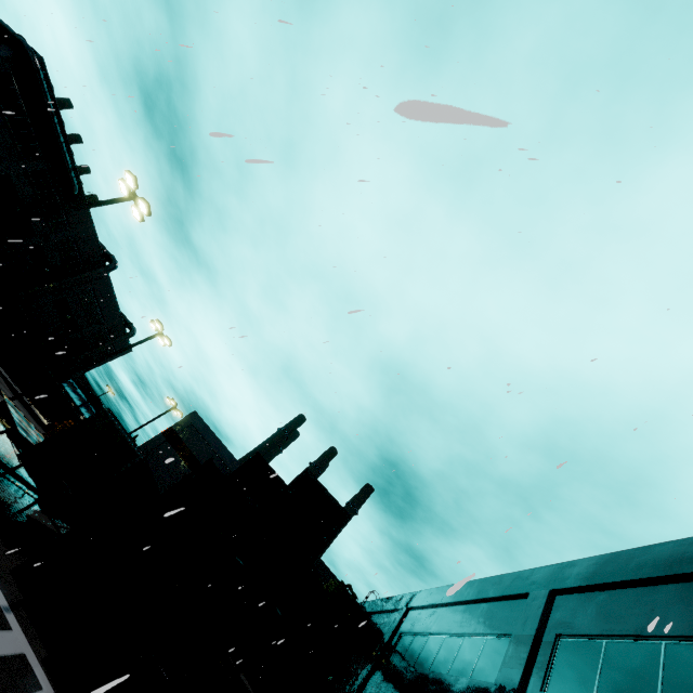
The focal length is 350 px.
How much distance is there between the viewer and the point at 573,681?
329 inches

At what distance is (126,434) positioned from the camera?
1292cm

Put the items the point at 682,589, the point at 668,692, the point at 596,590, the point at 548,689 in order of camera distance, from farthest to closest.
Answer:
the point at 596,590 > the point at 548,689 > the point at 682,589 > the point at 668,692

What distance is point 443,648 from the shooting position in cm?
1391

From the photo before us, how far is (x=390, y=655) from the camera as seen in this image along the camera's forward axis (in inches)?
673

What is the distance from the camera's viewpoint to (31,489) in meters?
17.0

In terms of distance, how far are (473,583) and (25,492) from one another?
2085cm

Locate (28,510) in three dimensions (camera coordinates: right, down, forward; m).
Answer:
(-13.61, 7.03, 14.84)

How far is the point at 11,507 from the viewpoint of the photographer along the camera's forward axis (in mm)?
12984

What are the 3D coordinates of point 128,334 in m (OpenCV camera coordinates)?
(-34.22, -1.95, 54.34)

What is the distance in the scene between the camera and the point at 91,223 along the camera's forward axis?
134 feet

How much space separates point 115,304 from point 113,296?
1.74 m

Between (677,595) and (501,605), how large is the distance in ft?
21.3

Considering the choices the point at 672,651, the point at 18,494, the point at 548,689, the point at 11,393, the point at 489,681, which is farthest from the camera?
the point at 11,393

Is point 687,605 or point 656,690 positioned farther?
point 687,605

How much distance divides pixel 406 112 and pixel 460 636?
17.9 m

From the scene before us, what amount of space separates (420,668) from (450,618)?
86.1 inches

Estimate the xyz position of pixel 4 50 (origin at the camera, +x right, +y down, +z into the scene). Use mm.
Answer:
(-28007, -24278, 28406)

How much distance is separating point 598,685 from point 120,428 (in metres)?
15.7

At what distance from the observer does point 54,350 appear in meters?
48.5

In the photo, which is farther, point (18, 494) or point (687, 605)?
point (18, 494)

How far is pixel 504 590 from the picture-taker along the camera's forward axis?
12789mm
